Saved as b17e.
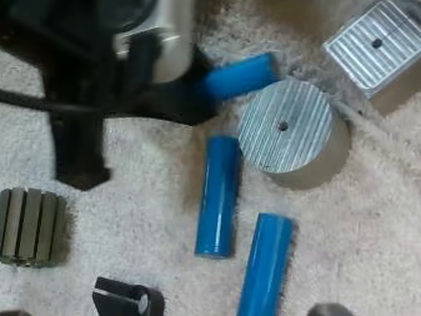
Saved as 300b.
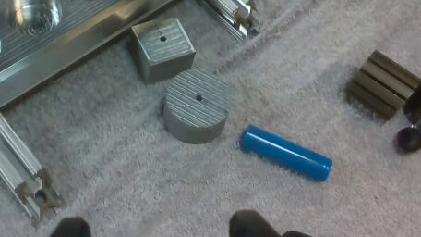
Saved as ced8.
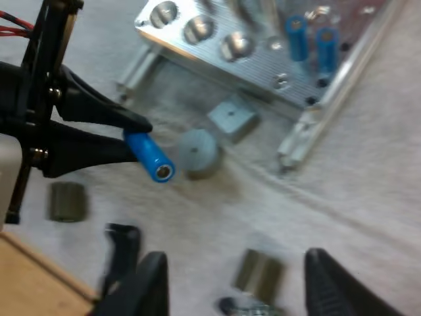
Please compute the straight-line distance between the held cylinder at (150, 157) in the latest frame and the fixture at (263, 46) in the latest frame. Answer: Best guess: 20.0 cm.
